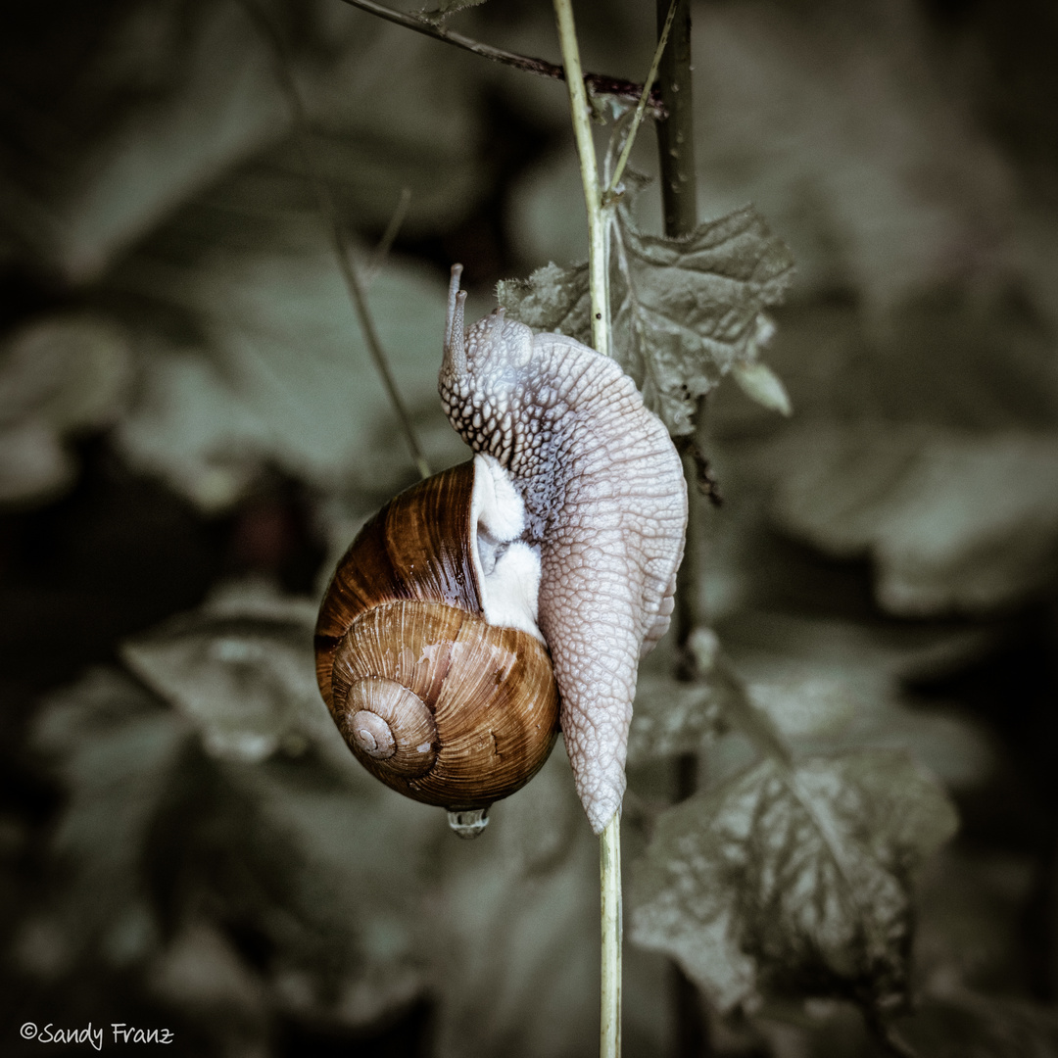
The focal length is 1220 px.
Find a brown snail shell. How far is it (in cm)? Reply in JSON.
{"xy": [433, 658], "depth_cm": 13.5}
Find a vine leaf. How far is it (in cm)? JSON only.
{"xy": [793, 877], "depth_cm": 17.6}
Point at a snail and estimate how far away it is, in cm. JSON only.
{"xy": [545, 556], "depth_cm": 14.8}
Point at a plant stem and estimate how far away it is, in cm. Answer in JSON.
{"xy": [599, 341], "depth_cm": 13.4}
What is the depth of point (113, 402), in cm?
26.1
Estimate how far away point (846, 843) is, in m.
0.18
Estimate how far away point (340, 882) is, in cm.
24.5
